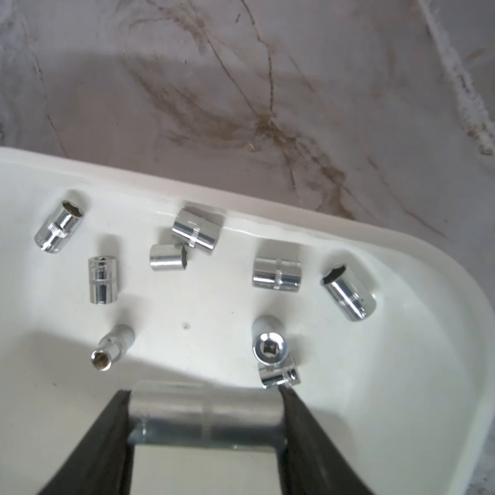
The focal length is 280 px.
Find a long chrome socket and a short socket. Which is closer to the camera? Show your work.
Long chrome socket: at (354, 300), depth ≈ 14.6 cm
Short socket: at (54, 232), depth ≈ 16.8 cm
Compare the depths: 14.6 < 16.8
Closer: long chrome socket
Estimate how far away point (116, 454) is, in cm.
6.6
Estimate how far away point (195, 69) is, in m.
0.160
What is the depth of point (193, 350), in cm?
18.1
